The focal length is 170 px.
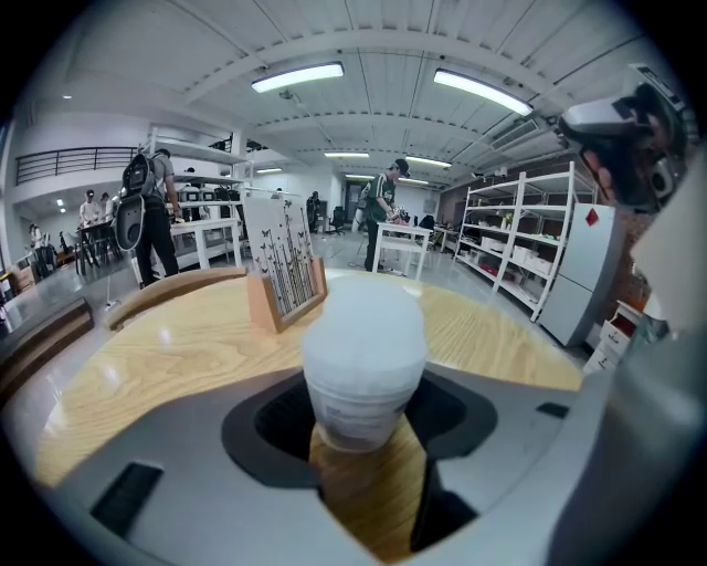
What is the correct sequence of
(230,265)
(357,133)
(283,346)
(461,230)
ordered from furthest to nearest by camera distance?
(461,230)
(357,133)
(230,265)
(283,346)

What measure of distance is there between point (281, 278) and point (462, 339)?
0.724ft

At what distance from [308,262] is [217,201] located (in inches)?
123.59

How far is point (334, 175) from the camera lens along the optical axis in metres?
4.922

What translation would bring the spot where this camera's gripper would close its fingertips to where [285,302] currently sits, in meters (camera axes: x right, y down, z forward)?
(-0.087, -0.031, 0.066)

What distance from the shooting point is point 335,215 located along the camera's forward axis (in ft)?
17.884

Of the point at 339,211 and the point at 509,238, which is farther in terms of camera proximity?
the point at 339,211

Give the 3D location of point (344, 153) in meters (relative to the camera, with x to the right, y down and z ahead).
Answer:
(-0.345, -3.451, 3.778)

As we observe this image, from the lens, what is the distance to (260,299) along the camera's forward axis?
15.4cm

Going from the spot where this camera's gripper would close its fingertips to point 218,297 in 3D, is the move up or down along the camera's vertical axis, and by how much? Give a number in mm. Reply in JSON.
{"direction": "up", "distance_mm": 32}

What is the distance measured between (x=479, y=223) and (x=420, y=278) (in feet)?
7.187

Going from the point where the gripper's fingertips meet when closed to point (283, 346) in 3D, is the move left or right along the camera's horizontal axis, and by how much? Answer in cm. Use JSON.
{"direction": "left", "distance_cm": 7.7}

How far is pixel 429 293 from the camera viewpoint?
294 mm

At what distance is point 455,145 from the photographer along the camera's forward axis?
295.6 cm

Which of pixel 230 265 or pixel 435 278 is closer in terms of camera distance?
pixel 230 265

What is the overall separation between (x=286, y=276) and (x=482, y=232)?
4922 mm

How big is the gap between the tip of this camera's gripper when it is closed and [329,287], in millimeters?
178

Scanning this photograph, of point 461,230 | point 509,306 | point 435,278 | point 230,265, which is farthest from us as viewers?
point 461,230

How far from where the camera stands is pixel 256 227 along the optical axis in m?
0.138

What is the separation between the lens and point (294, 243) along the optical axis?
0.602ft

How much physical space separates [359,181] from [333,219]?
1621mm

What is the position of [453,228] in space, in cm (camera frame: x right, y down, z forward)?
(310.2, -175.3, 480.1)

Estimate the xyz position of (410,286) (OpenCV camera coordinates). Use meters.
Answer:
(0.104, 0.008, 0.316)

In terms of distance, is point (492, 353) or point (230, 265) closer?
point (492, 353)

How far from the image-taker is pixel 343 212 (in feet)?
18.220

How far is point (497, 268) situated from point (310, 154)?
613.1 cm

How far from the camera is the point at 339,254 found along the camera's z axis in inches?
132.79
